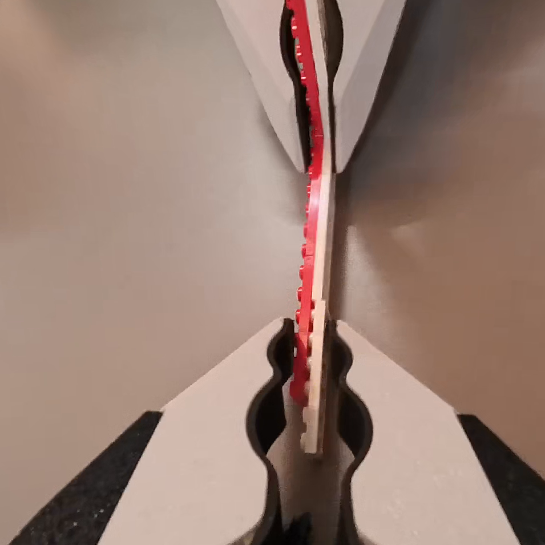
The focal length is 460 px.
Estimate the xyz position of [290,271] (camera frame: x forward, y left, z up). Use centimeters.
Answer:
(17.5, -0.8, -0.2)

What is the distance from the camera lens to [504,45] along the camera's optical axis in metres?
0.193

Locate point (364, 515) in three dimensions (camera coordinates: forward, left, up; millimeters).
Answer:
(66, -15, -39)

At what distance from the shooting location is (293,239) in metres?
0.182

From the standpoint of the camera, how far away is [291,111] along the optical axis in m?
0.167

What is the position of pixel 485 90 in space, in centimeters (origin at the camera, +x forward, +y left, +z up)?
(18.6, -8.1, 6.5)

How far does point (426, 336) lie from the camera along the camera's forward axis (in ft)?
0.478

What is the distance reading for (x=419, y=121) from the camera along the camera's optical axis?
7.45 inches

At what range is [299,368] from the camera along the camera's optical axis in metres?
0.141

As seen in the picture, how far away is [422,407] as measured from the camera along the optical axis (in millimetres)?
91

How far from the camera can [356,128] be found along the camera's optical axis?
0.554ft

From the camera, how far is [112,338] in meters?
0.187
